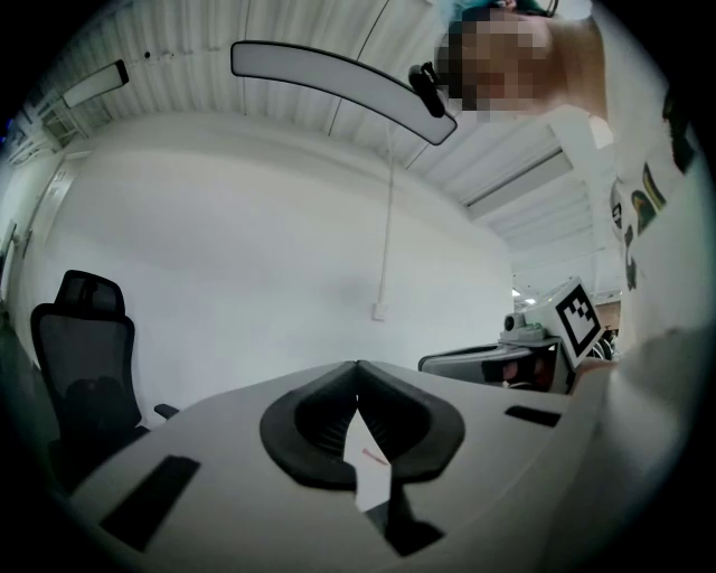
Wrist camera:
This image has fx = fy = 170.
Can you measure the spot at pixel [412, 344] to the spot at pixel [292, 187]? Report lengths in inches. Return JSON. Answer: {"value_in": 41.2}
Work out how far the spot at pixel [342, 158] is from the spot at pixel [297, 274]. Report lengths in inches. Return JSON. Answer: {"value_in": 30.5}
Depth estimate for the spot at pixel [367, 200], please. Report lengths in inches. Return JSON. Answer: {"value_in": 35.7}
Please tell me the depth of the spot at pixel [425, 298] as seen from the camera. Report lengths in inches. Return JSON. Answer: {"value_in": 37.7}
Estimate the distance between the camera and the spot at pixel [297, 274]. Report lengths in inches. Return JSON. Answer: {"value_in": 28.3}
